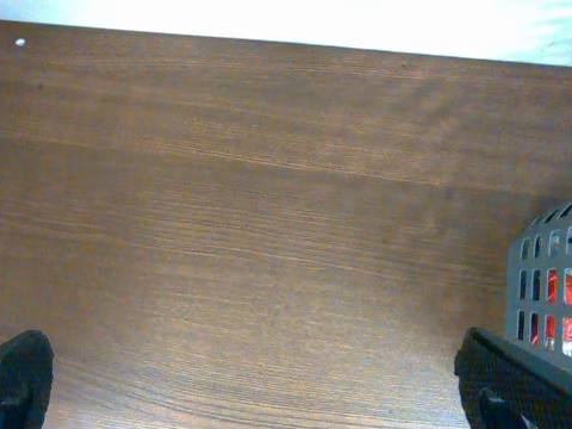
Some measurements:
The camera is separated from the spot at x=334, y=311 by 401 millimeters.
In the real scene, the spot at x=155, y=103 and the spot at x=54, y=331 are separated by 276 millimeters, point to point.
The picture puts the spot at x=341, y=86 at a depth of 439 millimeters.
The direct distance between the spot at x=197, y=190 and the spot at x=446, y=299 works out to 286 millimeters.
